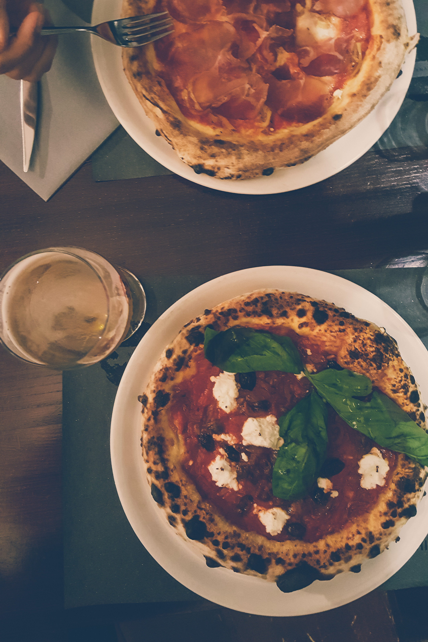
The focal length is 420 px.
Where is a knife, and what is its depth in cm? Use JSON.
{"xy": [28, 118], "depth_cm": 42.0}
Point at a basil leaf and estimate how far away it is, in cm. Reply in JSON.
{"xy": [300, 448], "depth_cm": 35.0}
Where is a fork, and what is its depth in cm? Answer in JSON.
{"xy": [124, 30], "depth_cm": 37.5}
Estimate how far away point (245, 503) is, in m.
0.40
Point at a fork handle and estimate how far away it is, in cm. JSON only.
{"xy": [65, 30], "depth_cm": 36.0}
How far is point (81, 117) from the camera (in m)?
0.42
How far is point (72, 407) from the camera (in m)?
0.44
